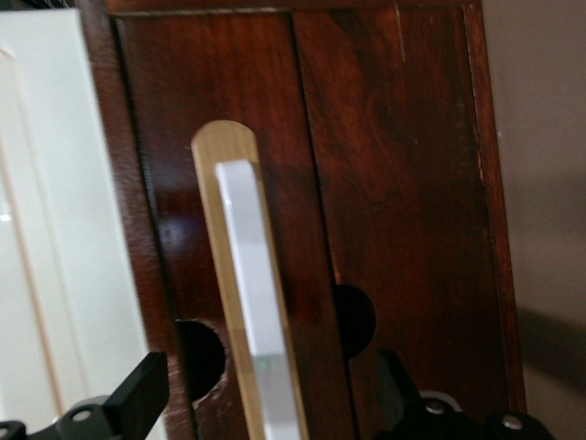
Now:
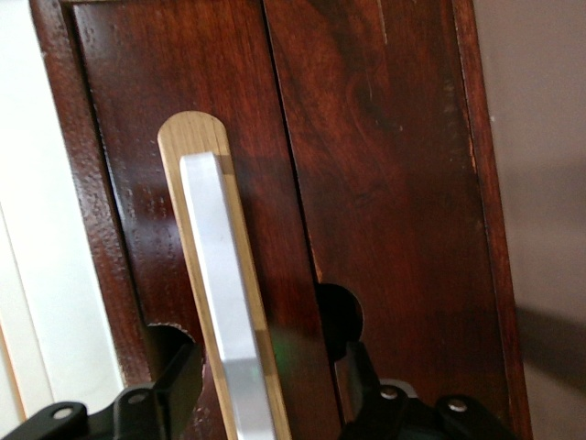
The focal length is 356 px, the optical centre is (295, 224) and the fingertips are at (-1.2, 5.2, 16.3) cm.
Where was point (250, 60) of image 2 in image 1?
[279, 74]
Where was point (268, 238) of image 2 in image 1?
[291, 241]
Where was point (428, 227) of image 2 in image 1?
[438, 234]
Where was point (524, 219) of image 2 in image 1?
[526, 228]
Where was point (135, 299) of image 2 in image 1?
[166, 295]
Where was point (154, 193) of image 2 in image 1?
[186, 196]
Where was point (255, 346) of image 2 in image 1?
[283, 342]
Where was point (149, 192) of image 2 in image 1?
[182, 195]
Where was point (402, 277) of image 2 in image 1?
[413, 280]
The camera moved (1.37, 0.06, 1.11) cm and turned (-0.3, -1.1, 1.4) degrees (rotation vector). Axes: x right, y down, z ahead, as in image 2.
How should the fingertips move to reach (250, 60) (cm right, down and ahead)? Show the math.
In image 1: (279, 74)
Lens distortion: small
With the camera's turn undone = (279, 74) rotated by (0.3, 1.1, -1.4) degrees = (282, 72)
Shift in x = 282 - 250 = 32 px
Pixels from centre = 282 - 295 = -13 px
Depth = (focal length * move right - pixels from centre * move ahead) / shift = (356 * 1.37 - (-13) * 1.11) / 32 = (487.72 - (-14.43)) / 32 = 502.15 / 32 = 15.7 cm
Right of the camera = (x - centre x) * depth / focal length = (250 - 295) * 15.7 / 356 = -2.0 cm
Down from the camera = (y - centre y) * depth / focal length = (60 - 224) * 15.7 / 356 = -7.2 cm
Offset = (right, down, depth) - fingertips = (-2.0, -7.2, 15.7) - (-1.2, 5.2, 16.3) = (-0.8, -12.4, -0.6) cm
Between the fingers? no
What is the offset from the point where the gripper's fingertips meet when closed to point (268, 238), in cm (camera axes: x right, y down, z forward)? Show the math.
In image 1: (291, 241)
Lens distortion: small
With the camera's turn undone = (291, 241) rotated by (0.3, 1.1, -1.4) degrees = (298, 239)
Shift in x = 298 - 268 = 30 px
Pixels from centre = 298 - 295 = 3 px
Depth = (focal length * move right - pixels from centre * move ahead) / shift = (356 * 1.37 - 3 * 1.11) / 30 = (487.72 - 3.33) / 30 = 484.39 / 30 = 16.1 cm
Right of the camera = (x - centre x) * depth / focal length = (268 - 295) * 16.1 / 356 = -1.2 cm
Down from the camera = (y - centre y) * depth / focal length = (238 - 224) * 16.1 / 356 = 0.6 cm
Offset = (right, down, depth) - fingertips = (-1.2, 0.6, 16.1) - (-1.2, 5.2, 16.3) = (0.0, -4.6, -0.2) cm
Between the fingers? no
